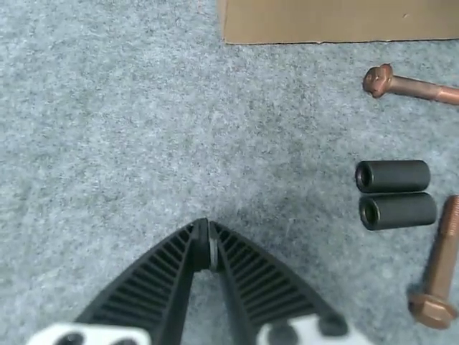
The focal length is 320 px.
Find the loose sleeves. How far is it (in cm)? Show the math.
Pixel: (393, 177)
Endpoints: (392, 160), (393, 192)
Size in pixels = sqrt((393 - 392)^2 + (192 - 160)^2) = 32 px
Physical size: about 1.7 cm
Depth = focal length * physical size / size in pixels = 320 * 1.7 / 32 = 17.0 cm
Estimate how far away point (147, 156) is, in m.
0.181
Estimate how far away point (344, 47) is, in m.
0.228
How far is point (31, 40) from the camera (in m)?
0.204
